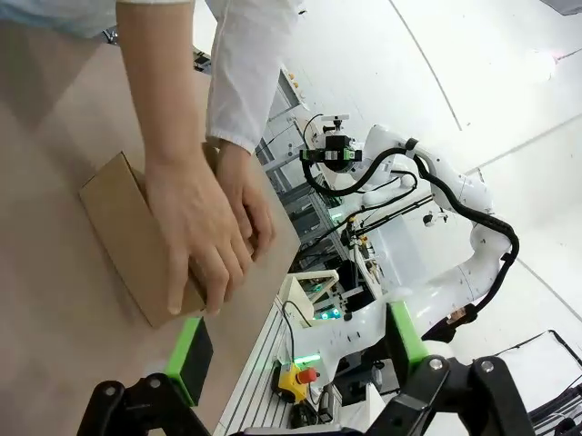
<question>the spot at pixel 322,355 or the spot at pixel 498,53 nearer to camera</question>
<answer>the spot at pixel 322,355</answer>
<question>the spot at pixel 466,111 or the spot at pixel 45,379 nearer to camera</question>
<answer>the spot at pixel 45,379</answer>
<question>the spot at pixel 32,389 or the spot at pixel 336,299 nearer to camera</question>
<answer>the spot at pixel 32,389</answer>
<question>How far into the scene is the spot at pixel 506,344, counting from the camera?</question>
<answer>2.58 meters</answer>
<question>Between the spot at pixel 336,299 and the spot at pixel 45,379, what's the distance?</question>
<answer>2.57 meters</answer>
<question>Please determine how far apart the spot at pixel 466,111 and the spot at pixel 322,355 are.</question>
<answer>3.85 meters</answer>
